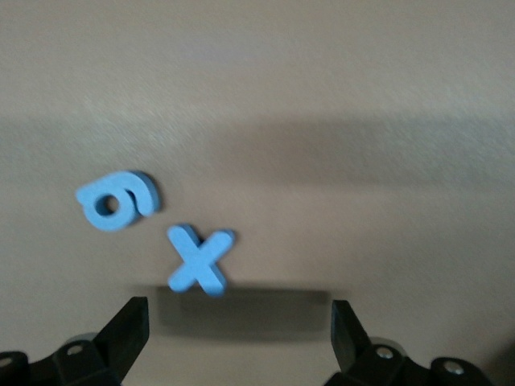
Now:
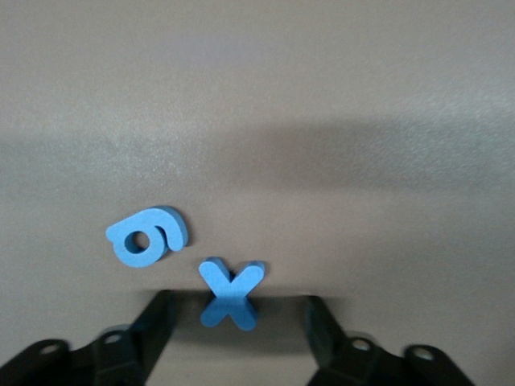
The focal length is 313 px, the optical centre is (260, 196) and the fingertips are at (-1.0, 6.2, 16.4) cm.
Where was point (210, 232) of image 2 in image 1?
[182, 201]
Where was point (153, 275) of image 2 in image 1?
[123, 240]
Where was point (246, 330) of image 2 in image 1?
[213, 296]
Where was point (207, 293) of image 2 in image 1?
[177, 260]
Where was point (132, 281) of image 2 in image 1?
[103, 245]
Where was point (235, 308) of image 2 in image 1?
[202, 272]
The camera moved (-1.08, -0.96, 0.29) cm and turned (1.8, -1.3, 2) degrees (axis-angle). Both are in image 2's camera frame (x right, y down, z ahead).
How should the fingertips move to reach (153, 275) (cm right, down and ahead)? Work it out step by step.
Same point in image 1: (123, 240)
Lens distortion: small
Without the rotation = (123, 240) rotated by (-1.8, 1.3, -2) degrees = (132, 254)
Shift in x = 132 - 153 = -21 px
Pixels from centre = 132 - 260 = -128 px
Depth = (focal length * move right - pixels from centre * move ahead) / shift = (313 * (-1.08) - (-128) * 0.29) / (-21) = (-338.04 - (-37.12)) / (-21) = -300.92 / (-21) = 14.3 cm
Right of the camera = (x - centre x) * depth / focal length = (153 - 260) * 14.3 / 313 = -4.9 cm
Down from the camera = (y - centre y) * depth / focal length = (275 - 196) * 14.3 / 313 = 3.6 cm
Offset = (right, down, depth) - fingertips = (-4.9, 3.6, 14.3) - (-1.0, 6.2, 16.4) = (-3.9, -2.6, -2.1) cm
Would closing now pinch that exact spot? no
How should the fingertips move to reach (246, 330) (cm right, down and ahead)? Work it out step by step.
Same point in image 1: (213, 296)
Lens distortion: small
Without the rotation = (213, 296) rotated by (-1.8, 1.3, -2) degrees = (223, 308)
Shift in x = 223 - 246 = -23 px
Pixels from centre = 223 - 260 = -37 px
Depth = (focal length * move right - pixels from centre * move ahead) / shift = (313 * (-1.08) - (-37) * 0.29) / (-23) = (-338.04 - (-10.73)) / (-23) = -327.31 / (-23) = 14.2 cm
Right of the camera = (x - centre x) * depth / focal length = (246 - 260) * 14.2 / 313 = -0.6 cm
Down from the camera = (y - centre y) * depth / focal length = (330 - 196) * 14.2 / 313 = 6.1 cm
Offset = (right, down, depth) - fingertips = (-0.6, 6.1, 14.2) - (-1.0, 6.2, 16.4) = (0.4, -0.1, -2.2) cm
Would closing now pinch that exact spot? yes
